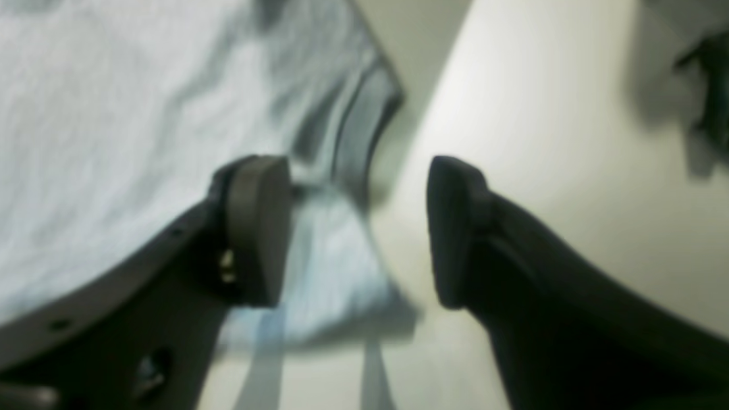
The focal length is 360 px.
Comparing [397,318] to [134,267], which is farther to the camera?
[397,318]

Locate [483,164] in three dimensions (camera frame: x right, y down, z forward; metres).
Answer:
(0.067, -0.023, 0.206)

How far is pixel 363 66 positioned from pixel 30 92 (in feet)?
0.690

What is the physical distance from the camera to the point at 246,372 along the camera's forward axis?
0.191m

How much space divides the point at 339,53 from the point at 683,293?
9.15 inches

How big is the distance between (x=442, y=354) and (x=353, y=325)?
0.049 metres

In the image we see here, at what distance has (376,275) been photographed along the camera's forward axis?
0.642 ft

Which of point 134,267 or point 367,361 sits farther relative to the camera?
point 367,361

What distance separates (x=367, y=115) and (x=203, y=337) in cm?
15.9

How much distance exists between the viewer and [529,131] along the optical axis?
0.209 m

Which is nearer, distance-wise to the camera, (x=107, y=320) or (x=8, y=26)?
(x=107, y=320)

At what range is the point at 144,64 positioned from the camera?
0.220 m

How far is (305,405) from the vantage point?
18.8cm

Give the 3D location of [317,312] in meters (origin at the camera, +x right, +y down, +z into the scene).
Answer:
(-0.026, 0.057, 0.193)

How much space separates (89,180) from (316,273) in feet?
0.474

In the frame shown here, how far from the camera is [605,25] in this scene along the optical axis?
0.221 metres

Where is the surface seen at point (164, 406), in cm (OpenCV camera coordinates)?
(-3.8, 3.8, 6.8)

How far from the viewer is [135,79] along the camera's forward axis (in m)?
0.218

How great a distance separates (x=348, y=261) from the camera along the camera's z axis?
0.197 m

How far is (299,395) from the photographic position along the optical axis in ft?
0.618

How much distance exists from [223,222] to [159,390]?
0.036m
